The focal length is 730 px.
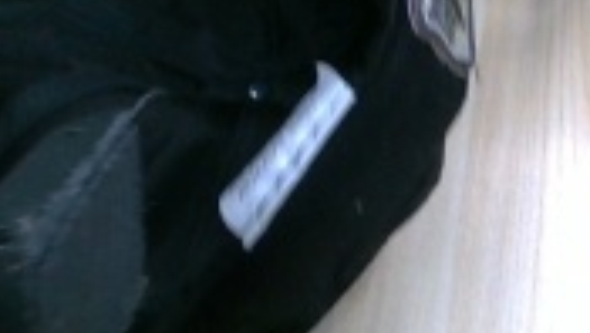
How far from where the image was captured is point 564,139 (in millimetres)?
230

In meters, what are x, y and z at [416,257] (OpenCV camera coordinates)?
(0.035, 0.026, 0.214)

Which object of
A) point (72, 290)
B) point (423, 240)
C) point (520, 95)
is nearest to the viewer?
point (72, 290)

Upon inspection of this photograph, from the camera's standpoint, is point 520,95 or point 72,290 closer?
point 72,290

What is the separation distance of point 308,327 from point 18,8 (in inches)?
5.87

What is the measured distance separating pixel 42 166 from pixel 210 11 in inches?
6.85

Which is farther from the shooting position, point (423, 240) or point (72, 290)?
point (423, 240)

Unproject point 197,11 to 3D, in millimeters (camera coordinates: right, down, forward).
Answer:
(-34, -54, 250)

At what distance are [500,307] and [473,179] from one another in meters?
0.040

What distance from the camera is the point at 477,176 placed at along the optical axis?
0.738 feet

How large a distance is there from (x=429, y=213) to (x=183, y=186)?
0.074m

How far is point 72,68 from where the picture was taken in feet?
0.754

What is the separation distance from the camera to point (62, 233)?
75mm

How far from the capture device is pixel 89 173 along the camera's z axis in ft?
0.272

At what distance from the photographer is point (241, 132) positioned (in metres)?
0.231

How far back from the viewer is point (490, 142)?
230 mm

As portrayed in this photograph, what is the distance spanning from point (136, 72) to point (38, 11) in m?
0.046

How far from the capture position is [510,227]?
217mm

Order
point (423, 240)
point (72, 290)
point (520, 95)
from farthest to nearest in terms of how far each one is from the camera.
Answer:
point (520, 95)
point (423, 240)
point (72, 290)

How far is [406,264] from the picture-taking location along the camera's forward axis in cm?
21.3

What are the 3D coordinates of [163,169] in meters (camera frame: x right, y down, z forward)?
(-0.039, 0.001, 0.218)

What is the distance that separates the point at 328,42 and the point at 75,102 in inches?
3.16
